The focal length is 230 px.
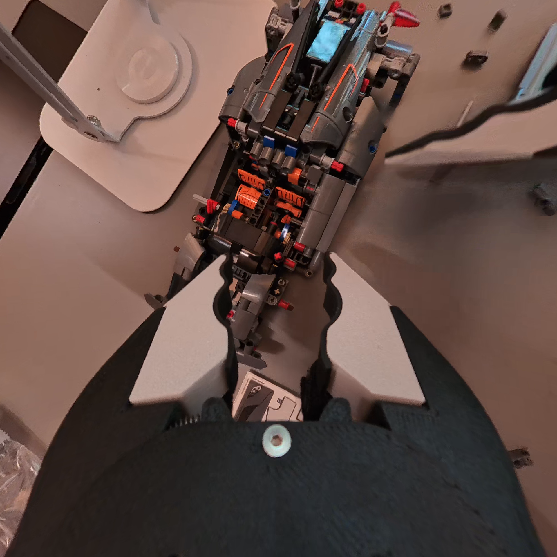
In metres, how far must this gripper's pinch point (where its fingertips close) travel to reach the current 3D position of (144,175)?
0.170

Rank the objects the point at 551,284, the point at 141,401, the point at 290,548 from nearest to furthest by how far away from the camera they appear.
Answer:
the point at 290,548
the point at 141,401
the point at 551,284

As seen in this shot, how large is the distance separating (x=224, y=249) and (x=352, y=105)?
0.130 m

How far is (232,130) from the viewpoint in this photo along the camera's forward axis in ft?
0.577

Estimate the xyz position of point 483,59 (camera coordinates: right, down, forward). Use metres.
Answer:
(0.163, -0.174, 0.185)

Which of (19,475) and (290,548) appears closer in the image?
(290,548)

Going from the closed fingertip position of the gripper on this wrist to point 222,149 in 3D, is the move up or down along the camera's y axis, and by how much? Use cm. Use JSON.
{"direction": "up", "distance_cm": 9.7}

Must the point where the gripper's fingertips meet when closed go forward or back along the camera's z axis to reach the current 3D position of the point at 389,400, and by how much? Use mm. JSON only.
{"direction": "back", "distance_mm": 91}

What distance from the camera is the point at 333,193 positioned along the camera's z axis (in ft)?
0.507

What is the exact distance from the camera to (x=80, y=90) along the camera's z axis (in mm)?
232

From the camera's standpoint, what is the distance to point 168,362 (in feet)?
0.229

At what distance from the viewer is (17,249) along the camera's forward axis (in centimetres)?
24.6

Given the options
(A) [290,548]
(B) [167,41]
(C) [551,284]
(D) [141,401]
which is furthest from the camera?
(B) [167,41]

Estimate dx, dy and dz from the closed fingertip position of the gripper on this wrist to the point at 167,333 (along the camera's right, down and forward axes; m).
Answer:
(-0.038, 0.034, -0.072)

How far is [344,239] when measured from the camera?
0.204 meters

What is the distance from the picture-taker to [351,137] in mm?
157

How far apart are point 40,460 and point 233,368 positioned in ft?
1.008

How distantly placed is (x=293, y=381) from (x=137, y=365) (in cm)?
16.5

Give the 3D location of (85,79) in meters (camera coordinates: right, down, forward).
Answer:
(-0.191, -0.197, 0.232)

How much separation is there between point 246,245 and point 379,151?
0.467 ft

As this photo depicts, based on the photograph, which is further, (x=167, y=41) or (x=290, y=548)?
(x=167, y=41)

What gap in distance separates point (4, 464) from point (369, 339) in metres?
0.356

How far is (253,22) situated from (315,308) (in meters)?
0.264

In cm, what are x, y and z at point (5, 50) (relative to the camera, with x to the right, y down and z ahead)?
(-14.4, -12.1, 12.4)

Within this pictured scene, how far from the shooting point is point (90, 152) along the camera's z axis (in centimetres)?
23.1

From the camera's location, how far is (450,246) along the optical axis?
0.633 feet
